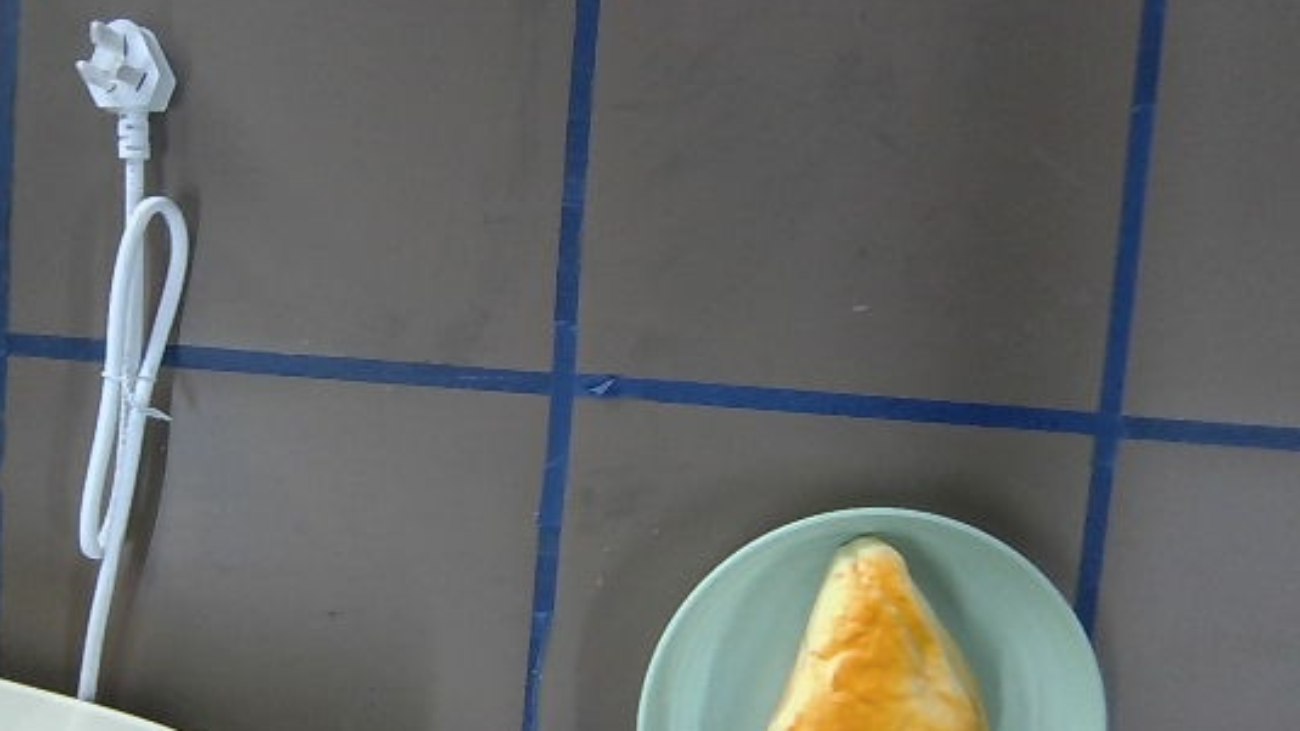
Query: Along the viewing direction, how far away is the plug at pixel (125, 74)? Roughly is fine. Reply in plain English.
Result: From where the picture was taken, the plug at pixel (125, 74) is about 0.46 metres away.
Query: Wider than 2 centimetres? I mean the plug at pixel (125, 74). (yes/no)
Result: yes
